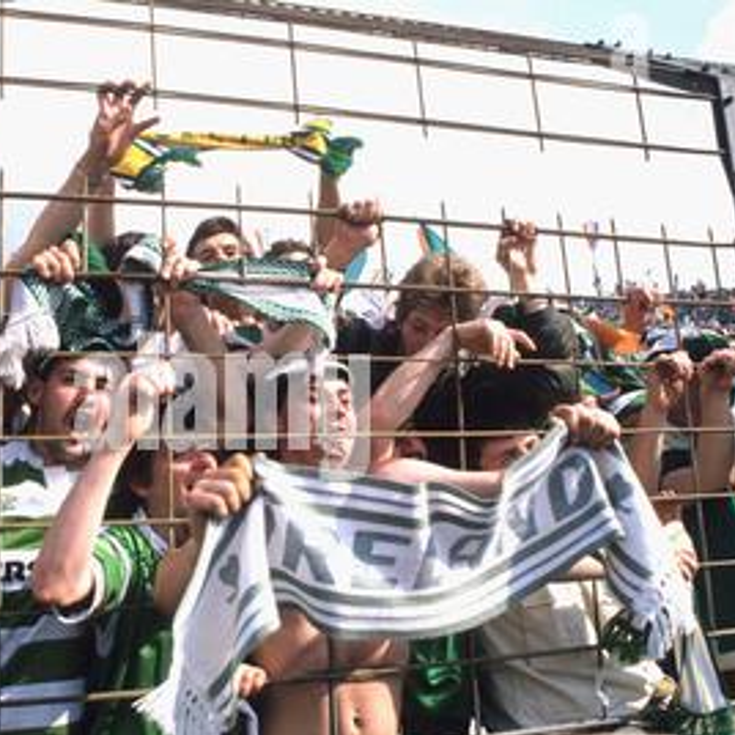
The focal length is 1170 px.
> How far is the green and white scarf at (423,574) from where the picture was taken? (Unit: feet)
roughly 5.9ft
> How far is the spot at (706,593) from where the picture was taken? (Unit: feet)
roughly 7.2ft
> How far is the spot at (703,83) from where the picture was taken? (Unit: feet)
roughly 7.6ft
